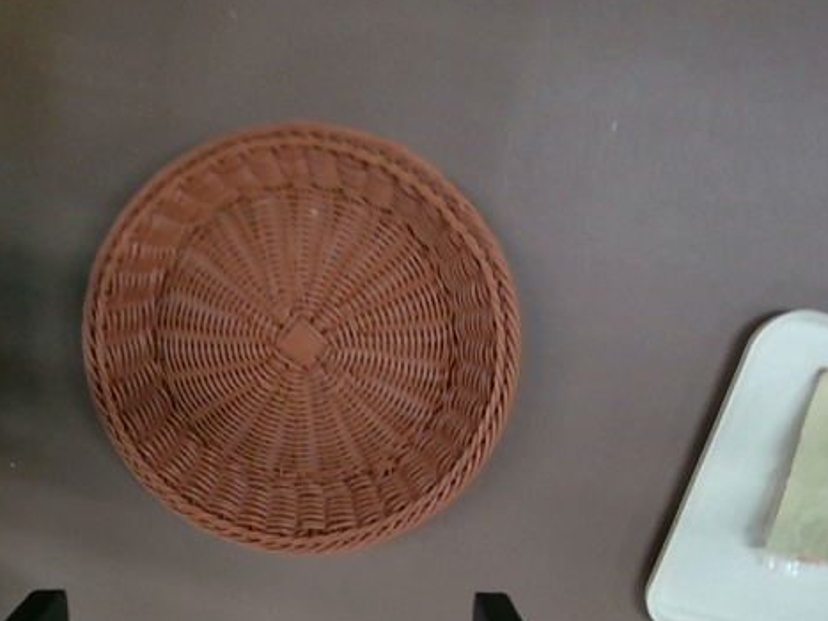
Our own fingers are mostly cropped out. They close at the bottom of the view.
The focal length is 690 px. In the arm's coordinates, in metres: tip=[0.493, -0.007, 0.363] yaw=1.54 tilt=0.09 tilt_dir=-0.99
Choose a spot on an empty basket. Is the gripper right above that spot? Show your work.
Empty basket: at (302, 339)
Where the gripper would land: (342, 351)
Offset right in the picture ~ -0.029 m
Offset up in the picture ~ 0.008 m
Picture right, in the arm's axes = (cos(yaw), sin(yaw)) = (cos(1.54), sin(1.54)) = (0.031, 1.000)
Picture up, in the arm's axes = (-sin(yaw), cos(yaw)) = (-1.000, 0.031)
Move = offset right * picture right + offset up * picture up = -0.029 * (0.031, 1.000) + 0.008 * (-1.000, 0.031) = (-0.009, -0.029) m
Target = tip + move = (0.493, -0.007) + (-0.009, -0.029) = (0.484, -0.036) m
Length of the move = sqrt((-0.009)**2 + (-0.029)**2) = 0.030 m
Lined up (within 0.02 m)? 0.030 >= 0.02, so no
